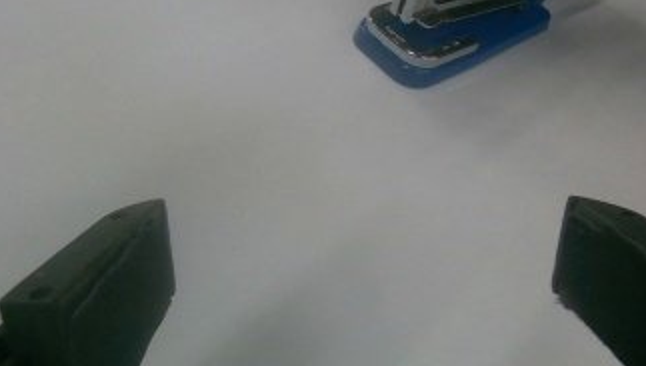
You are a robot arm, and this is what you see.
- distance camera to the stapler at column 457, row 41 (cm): 24.0
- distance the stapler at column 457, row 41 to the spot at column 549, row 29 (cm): 9.9
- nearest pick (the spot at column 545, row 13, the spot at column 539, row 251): spot at column 539, row 251
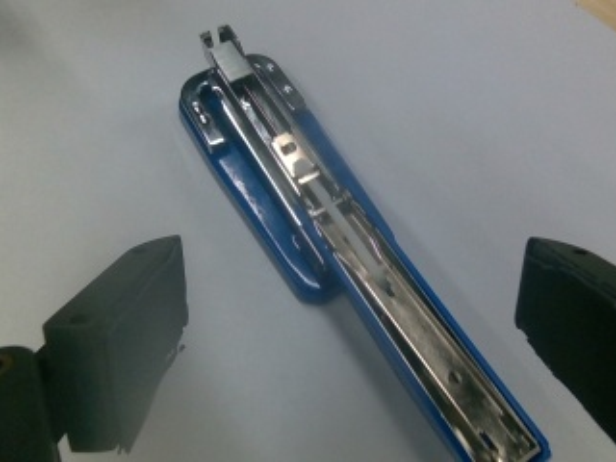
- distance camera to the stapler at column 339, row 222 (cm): 15.8
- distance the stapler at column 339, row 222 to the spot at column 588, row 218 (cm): 12.6
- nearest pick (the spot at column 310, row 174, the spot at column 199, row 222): spot at column 310, row 174
